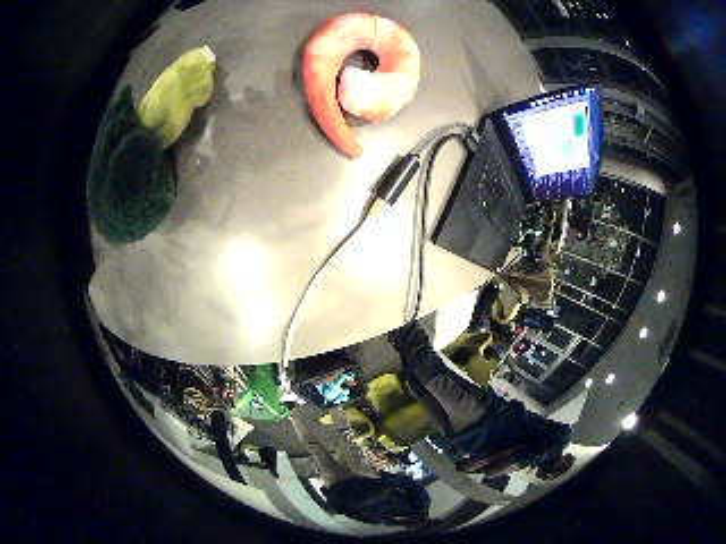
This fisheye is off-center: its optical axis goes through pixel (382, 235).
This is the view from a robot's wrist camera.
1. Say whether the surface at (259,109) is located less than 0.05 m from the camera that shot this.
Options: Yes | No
No
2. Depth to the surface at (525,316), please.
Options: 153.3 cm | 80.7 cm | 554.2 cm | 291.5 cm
291.5 cm
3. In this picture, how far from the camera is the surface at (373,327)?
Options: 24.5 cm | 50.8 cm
24.5 cm
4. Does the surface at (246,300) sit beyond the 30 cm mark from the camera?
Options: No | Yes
No
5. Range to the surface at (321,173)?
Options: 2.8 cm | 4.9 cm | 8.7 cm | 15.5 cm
15.5 cm
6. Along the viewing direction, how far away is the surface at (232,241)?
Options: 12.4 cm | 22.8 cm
12.4 cm
